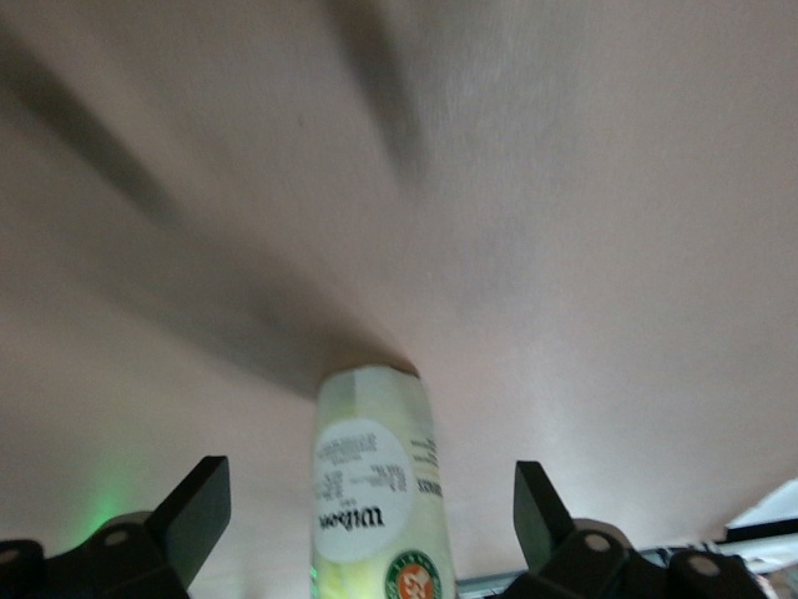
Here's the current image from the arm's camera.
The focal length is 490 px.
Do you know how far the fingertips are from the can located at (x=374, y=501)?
3.5 in

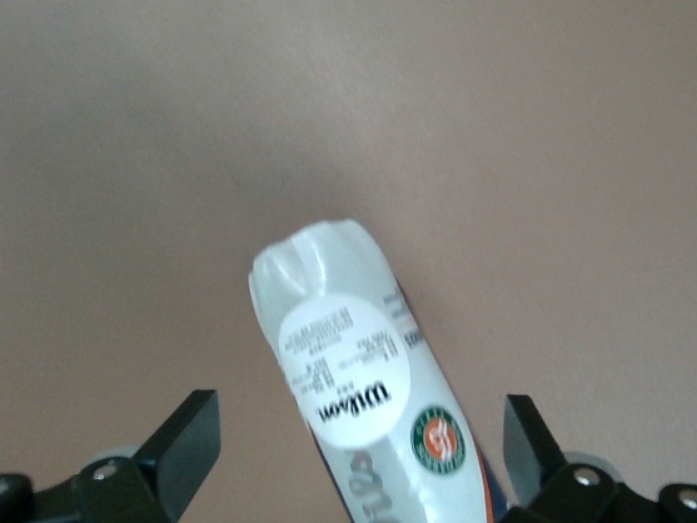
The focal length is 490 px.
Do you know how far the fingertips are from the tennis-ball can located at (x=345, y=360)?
2.2 in

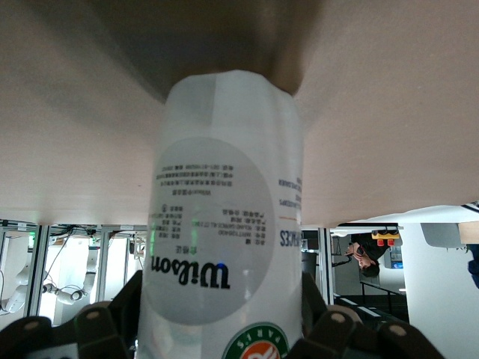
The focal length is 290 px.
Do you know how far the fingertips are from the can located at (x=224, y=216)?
2.9 in

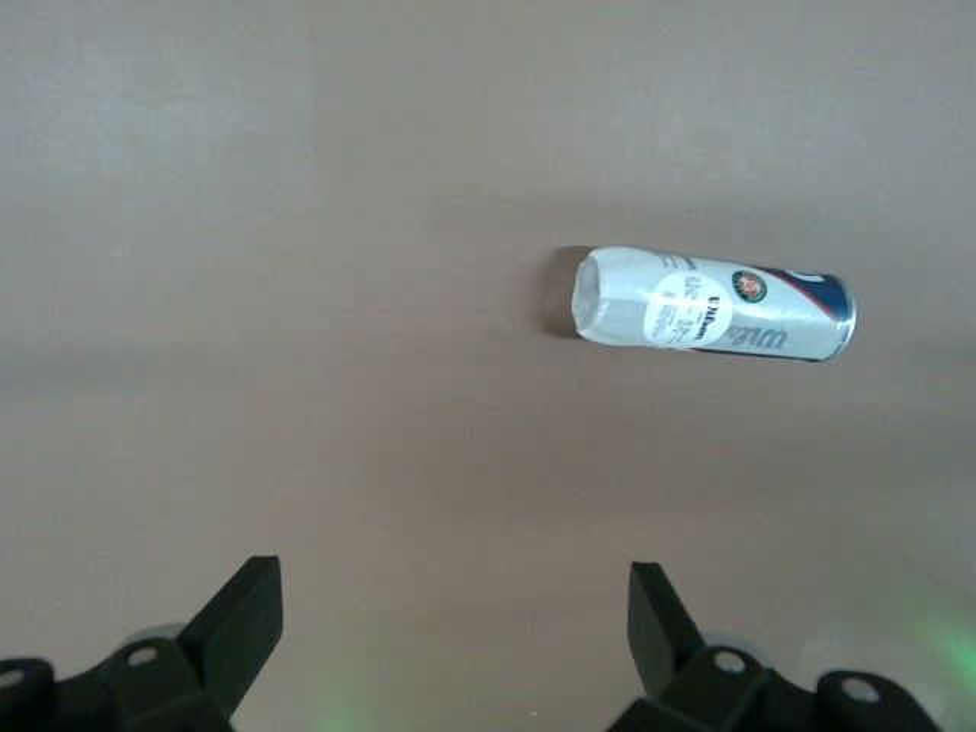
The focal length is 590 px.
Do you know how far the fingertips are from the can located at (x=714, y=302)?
13.3 in

